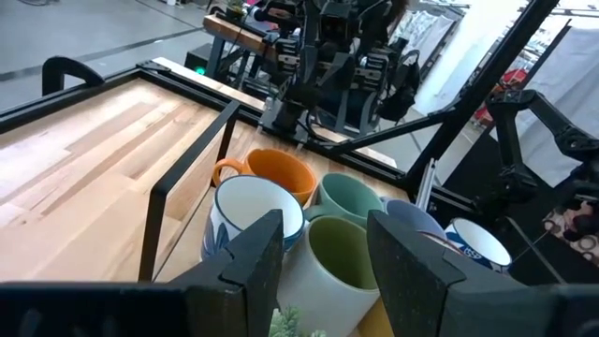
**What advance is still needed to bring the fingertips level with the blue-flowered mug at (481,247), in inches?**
9.1 inches.

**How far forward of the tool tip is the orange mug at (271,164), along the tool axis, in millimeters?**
275 millimeters.

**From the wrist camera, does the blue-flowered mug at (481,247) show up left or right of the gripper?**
Right.

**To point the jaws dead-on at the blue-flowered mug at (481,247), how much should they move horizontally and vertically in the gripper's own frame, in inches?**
Right: 8.6 inches, down: 6.6 inches.

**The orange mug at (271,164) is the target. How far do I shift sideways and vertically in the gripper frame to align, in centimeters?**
Left: 4.9 centimeters, down: 7.0 centimeters.

